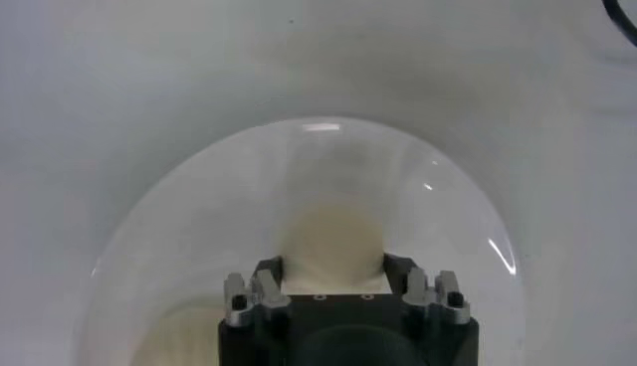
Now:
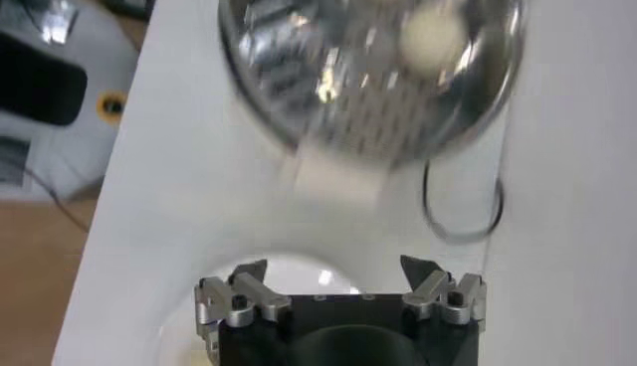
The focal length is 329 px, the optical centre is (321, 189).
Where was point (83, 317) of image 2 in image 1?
out of view
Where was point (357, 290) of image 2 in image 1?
[476, 185]
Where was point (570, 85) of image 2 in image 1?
out of view
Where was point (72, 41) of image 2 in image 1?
out of view
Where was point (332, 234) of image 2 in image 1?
[413, 85]
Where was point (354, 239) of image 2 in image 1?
[454, 93]
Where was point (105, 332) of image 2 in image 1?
out of view
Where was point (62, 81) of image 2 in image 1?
out of view
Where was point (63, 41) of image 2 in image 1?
out of view
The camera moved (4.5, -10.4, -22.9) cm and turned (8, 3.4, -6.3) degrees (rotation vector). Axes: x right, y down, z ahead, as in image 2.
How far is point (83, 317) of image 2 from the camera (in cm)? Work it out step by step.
Same point in image 1: out of view, so can't triangulate
Depth by eye: about 40.1 cm
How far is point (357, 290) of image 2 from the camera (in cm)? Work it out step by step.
Same point in image 1: (476, 185)
Lens distortion: small
Corrected for the turn = (476, 185) rotated by (-8, -3.4, 6.3) degrees = (451, 246)
Parallax in x = 451 - 357 = 94 px
Pixels from centre = 451 - 321 = 130 px
Depth = (focal length * move right - pixels from centre * move ahead) / parallax = (329 * 4.5 - 130 * (-22.9)) / 94 = (1480.5 - (-2977)) / 94 = 4457.5 / 94 = 47.4 cm
